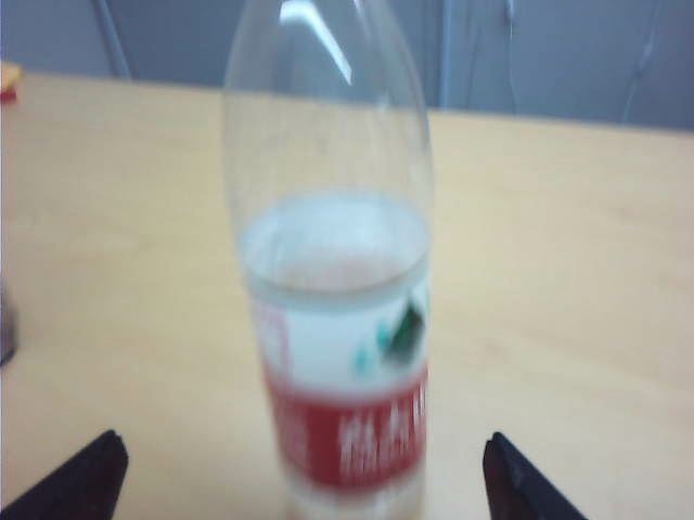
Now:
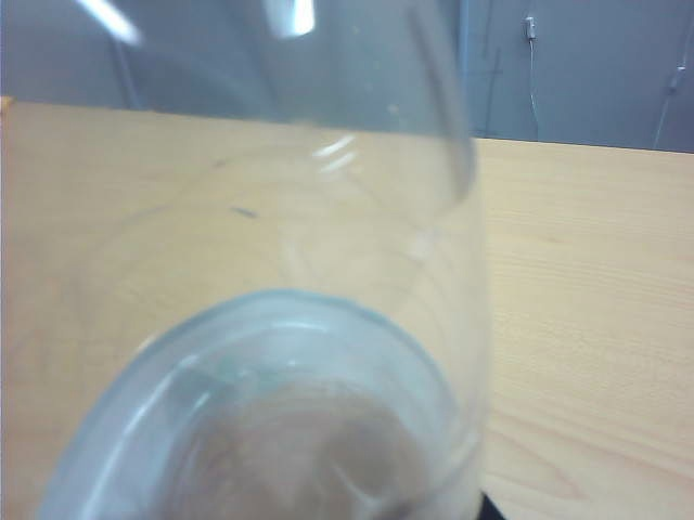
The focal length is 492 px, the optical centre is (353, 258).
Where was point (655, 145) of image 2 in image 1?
[622, 124]
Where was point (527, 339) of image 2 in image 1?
[481, 261]
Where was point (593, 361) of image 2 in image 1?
[526, 274]
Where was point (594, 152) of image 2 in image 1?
[548, 127]
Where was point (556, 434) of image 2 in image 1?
[495, 317]
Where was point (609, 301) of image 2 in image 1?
[543, 236]
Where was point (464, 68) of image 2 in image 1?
[447, 47]
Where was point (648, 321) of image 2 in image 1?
[569, 249]
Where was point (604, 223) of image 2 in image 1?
[547, 182]
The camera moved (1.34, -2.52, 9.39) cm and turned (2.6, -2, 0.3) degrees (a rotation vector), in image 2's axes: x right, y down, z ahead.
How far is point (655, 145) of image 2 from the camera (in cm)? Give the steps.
Same point in image 1: (622, 124)
Lens distortion: small
Without the rotation = (622, 124) rotated by (-2.6, 2, -0.3) degrees = (641, 144)
Parallax in x = 641 − 655 = -14 px
Pixels from centre = 641 − 353 = 288 px
Depth = (focal length × move right − pixels from centre × move ahead) / parallax = (492 × 1.34 − 288 × 9.39) / (-14) = (659.28 − 2704.32) / (-14) = -2045.04 / (-14) = 146.1 cm
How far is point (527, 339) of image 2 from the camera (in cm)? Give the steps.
Same point in image 1: (481, 261)
Lens distortion: small
Without the rotation = (481, 261) rotated by (-2.6, 2, -0.3) degrees = (500, 283)
Parallax in y = 283 − 339 = -56 px
Pixels from centre = 283 − 258 = 25 px
Depth = (focal length × move down − pixels from centre × move ahead) / parallax = (492 × (-2.52) − 25 × 9.39) / (-56) = (-1239.84 − 234.75) / (-56) = -1474.59 / (-56) = 26.3 cm
